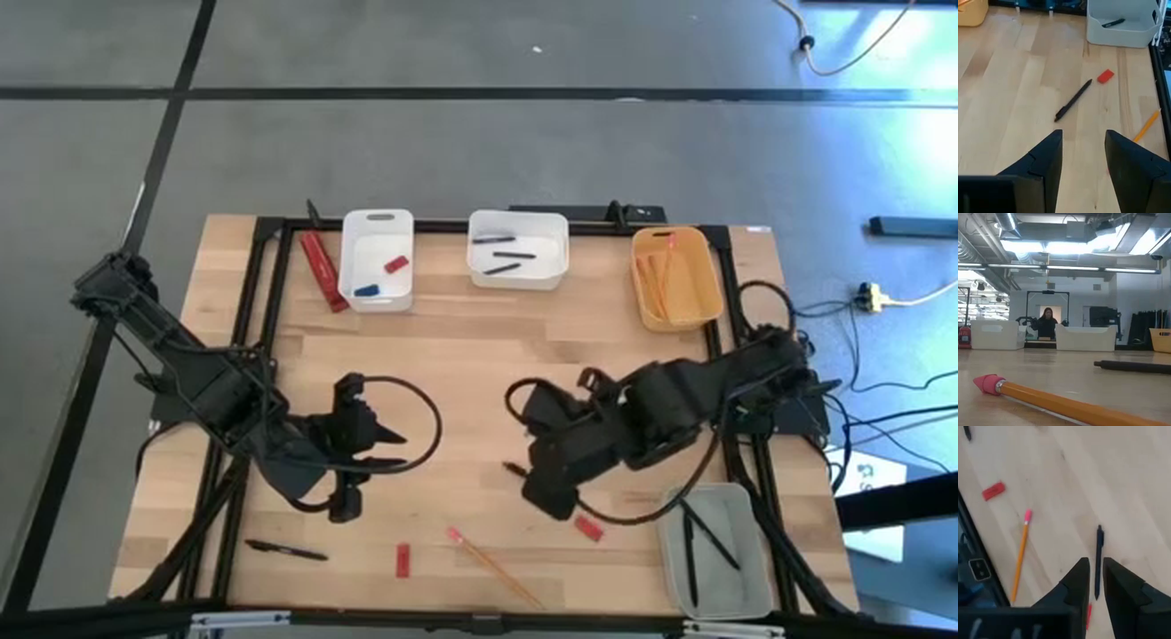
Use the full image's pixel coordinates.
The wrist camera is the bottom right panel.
How far from the camera would you say the pen at (1098, 559) is? Tell me briefly.
=> Around 37.0 cm.
Is the gap between the camera and point (1018, 581) smaller than 20 cm? Reply YES or NO.
=> NO
Taking point (1068, 578) as the reference, how far behind it is point (1125, 544) in depth? Tell me briefly.
=> It's 28.8 cm deeper.
Work out how far point (1007, 453) is from the camera's viewpoint. Tell me briefly.
=> I'd estimate 42.1 cm.
